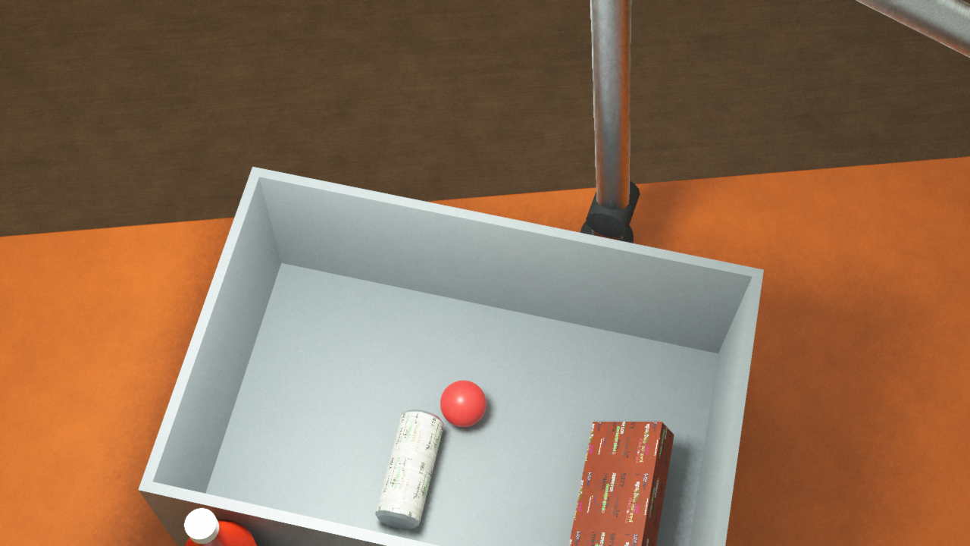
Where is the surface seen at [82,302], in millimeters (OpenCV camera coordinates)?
(-518, 38, 1696)

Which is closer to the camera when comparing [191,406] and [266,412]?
[191,406]

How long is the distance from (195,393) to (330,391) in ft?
0.758

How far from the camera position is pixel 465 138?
8.399 feet

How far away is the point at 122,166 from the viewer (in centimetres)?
251.6

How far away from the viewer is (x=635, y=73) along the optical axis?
8.653 ft

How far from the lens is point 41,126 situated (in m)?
2.554

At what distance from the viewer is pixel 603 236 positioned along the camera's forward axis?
5.516 feet

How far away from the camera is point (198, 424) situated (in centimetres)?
148.8

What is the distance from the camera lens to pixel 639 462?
153.7cm

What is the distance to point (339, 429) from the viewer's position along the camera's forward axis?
5.319ft

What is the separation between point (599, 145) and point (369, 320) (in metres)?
0.389

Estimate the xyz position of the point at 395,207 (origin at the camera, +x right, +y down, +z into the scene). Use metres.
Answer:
(-0.104, -0.076, 1.524)

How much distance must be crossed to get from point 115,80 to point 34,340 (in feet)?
3.469

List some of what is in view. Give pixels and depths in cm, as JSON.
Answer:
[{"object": "ball", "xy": [463, 403], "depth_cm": 158.1}]

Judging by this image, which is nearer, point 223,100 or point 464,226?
point 464,226

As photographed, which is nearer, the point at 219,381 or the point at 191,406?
the point at 191,406

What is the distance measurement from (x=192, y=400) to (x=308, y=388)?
224 mm
